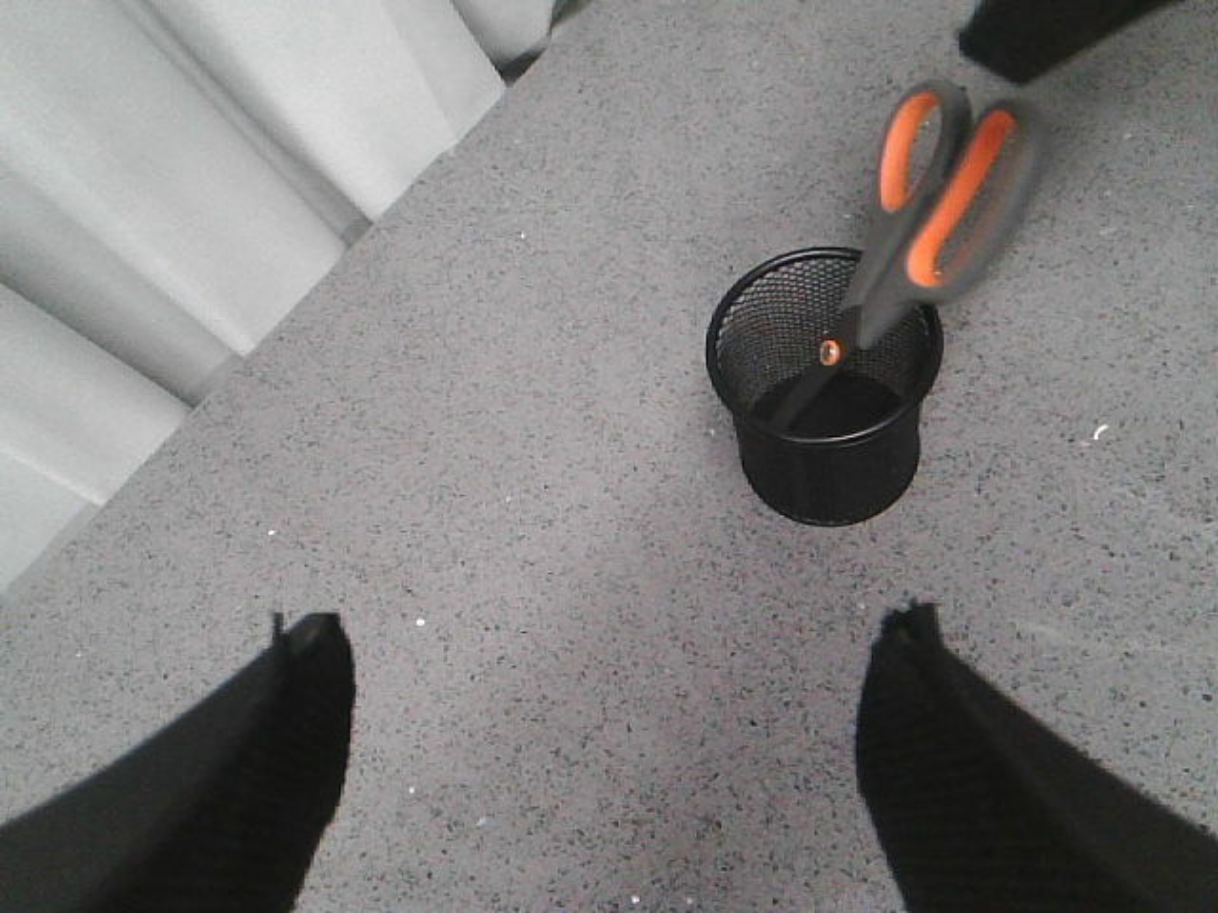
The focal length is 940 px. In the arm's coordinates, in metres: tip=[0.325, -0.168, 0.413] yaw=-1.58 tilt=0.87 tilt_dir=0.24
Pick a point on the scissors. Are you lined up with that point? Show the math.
Scissors: pixel (962, 208)
Where the gripper would land if it went straight down: (790, 839)
Offset right in the image ≈ 0.081 m
Offset up in the image ≈ 0.192 m
Image right, in the arm's axes = (cos(yaw), sin(yaw)) = (cos(-1.58), sin(-1.58)) = (-0.009, -1.000)
Image up, in the arm's axes = (-sin(yaw), cos(yaw)) = (1.000, -0.009)
Move = offset right * image right + offset up * image up = 0.081 * (-0.009, -1.000) + 0.192 * (1.000, -0.009) = (0.191, -0.083) m
Goal = tip + move = (0.325, -0.168) + (0.191, -0.083) = (0.516, -0.251) m
Length of the move = sqrt(0.191^2 + (-0.083)^2) = 0.208 m
Lined up (within 0.02 m)? 0.208 >= 0.02, so no
